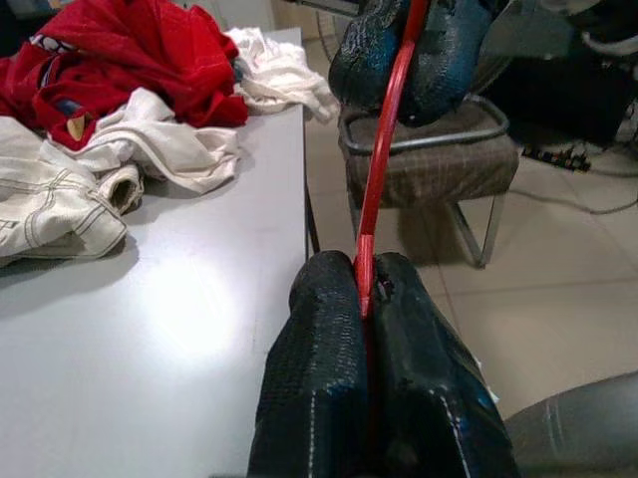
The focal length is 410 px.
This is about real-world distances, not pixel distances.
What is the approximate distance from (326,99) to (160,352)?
47.8 cm

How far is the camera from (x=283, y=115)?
0.559m

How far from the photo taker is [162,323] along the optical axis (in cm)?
31.8

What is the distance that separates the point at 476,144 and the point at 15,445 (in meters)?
1.020

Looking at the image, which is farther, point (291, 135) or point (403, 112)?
point (291, 135)

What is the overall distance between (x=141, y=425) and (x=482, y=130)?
1.002 metres

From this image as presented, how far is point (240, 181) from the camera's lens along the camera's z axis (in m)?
0.447

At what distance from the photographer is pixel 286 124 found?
53.8cm

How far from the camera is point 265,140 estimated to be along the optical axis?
1.682 ft

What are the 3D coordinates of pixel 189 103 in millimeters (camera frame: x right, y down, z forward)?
(-165, -174, 512)

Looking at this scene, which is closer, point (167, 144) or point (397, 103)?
point (397, 103)

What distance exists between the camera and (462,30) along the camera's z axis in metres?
0.099

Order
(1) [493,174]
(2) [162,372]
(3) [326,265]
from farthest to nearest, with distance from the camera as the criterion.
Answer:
(1) [493,174]
(2) [162,372]
(3) [326,265]

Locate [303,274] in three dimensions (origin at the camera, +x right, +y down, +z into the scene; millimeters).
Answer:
(-3, 7, 84)

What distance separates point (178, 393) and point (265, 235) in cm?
15.7

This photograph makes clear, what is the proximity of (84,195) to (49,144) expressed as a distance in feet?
0.317

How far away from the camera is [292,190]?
1.396 feet

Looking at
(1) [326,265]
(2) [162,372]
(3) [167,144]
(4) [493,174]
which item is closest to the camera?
(1) [326,265]

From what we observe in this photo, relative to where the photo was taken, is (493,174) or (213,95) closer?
(213,95)

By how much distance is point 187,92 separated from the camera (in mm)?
501

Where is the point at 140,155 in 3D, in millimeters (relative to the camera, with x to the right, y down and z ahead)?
(-192, -90, 431)

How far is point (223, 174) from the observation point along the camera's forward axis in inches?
17.44

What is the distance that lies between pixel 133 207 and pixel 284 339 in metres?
0.421
